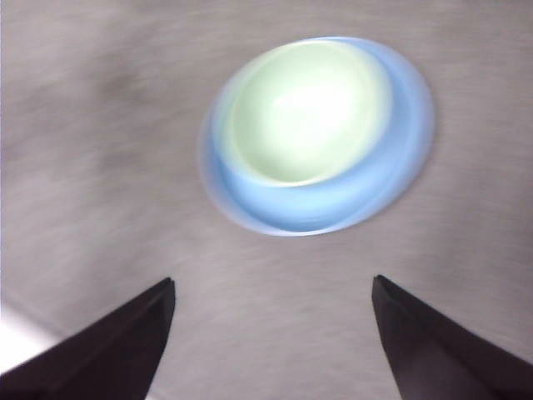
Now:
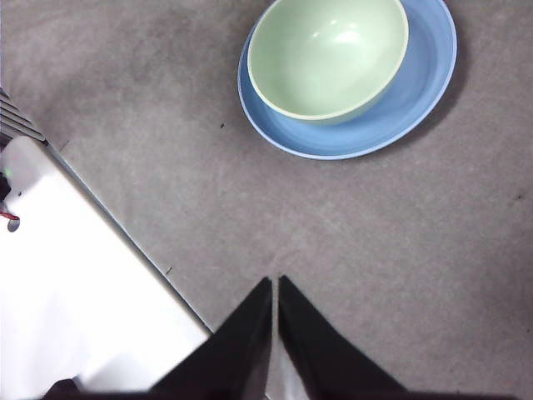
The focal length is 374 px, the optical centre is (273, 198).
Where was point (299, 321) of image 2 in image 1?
on the gripper
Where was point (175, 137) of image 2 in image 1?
[49, 202]
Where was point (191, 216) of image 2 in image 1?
[78, 267]
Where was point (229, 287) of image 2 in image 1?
hidden
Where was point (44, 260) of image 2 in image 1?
out of view
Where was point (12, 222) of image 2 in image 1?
out of view
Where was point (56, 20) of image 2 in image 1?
out of view
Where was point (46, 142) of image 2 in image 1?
out of view
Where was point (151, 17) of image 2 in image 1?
[7, 104]
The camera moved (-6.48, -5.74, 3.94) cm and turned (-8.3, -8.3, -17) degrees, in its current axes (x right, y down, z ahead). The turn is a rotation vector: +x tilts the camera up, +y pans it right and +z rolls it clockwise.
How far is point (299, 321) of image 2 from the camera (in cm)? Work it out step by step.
Match in image 1: it moves with the camera, so can't triangulate
Estimated depth ≈ 9.1 cm
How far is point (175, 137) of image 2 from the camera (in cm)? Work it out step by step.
Match in image 1: (49, 202)
Lens distortion: small
Without the rotation = (49, 202) rotated by (8.3, 8.3, 17) degrees = (129, 95)
Disparity in x = 129 - 175 = -46 px
Pixels from centre = 129 - 273 = -144 px
Depth = (focal length × move right - pixels from centre × move ahead) / disparity = (374 × (-6.48) - (-144) × 3.94) / (-46) = (-2423.52 - (-567.36)) / (-46) = -1856.16 / (-46) = 40.4 cm
